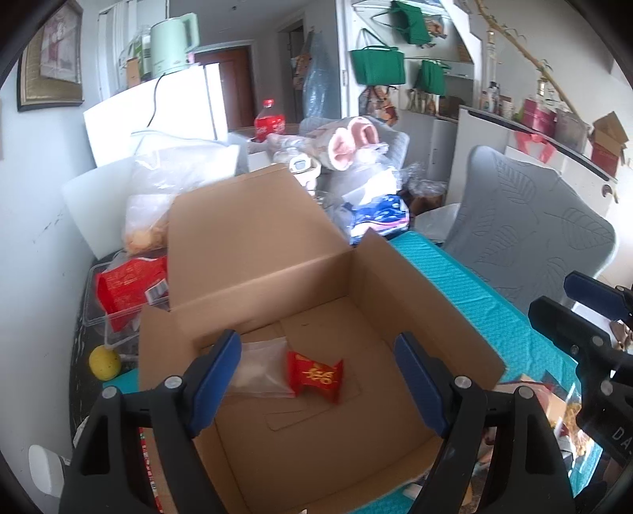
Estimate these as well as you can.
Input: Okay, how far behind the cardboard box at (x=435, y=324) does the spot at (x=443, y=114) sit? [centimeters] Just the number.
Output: 192.7
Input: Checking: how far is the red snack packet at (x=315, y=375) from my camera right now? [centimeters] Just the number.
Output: 23.4
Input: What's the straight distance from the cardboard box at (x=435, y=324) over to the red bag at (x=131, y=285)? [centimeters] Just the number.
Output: 40.5
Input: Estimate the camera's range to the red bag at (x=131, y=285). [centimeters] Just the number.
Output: 29.3
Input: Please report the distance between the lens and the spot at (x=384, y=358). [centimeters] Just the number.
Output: 27.7
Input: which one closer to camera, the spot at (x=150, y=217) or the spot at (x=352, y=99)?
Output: spot at (x=150, y=217)
